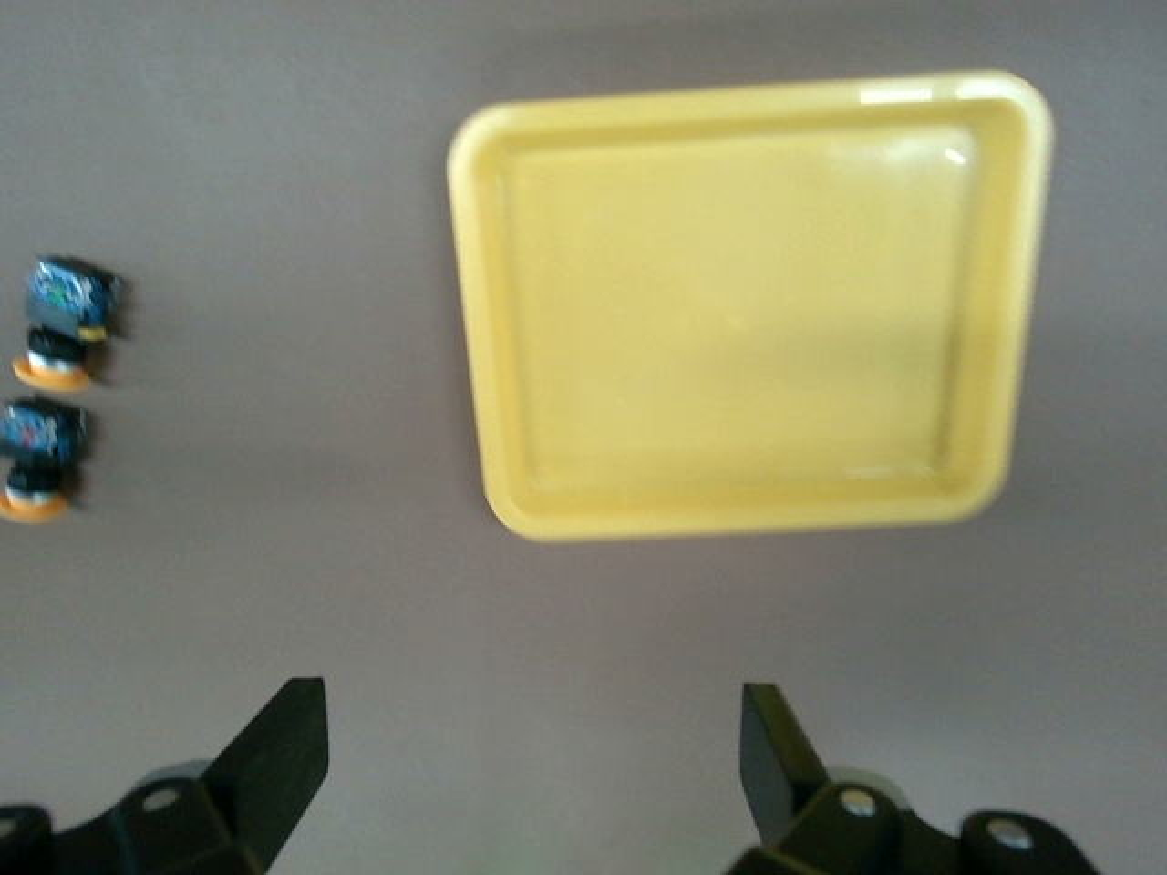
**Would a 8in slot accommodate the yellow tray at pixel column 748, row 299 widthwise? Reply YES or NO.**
NO

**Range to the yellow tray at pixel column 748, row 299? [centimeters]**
44.0cm

